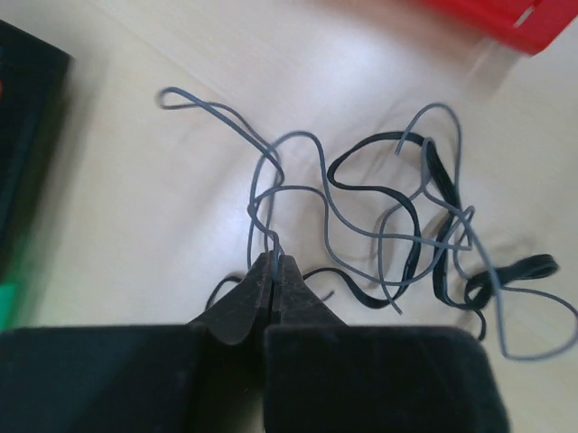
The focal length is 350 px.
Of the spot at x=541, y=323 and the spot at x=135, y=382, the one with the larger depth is the spot at x=541, y=323.
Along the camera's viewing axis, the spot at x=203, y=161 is 0.191 m out.
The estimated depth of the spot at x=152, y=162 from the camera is 0.193 m.
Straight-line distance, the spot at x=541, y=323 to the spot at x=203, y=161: 0.204 m.
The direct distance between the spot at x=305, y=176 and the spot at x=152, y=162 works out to 0.084 m.
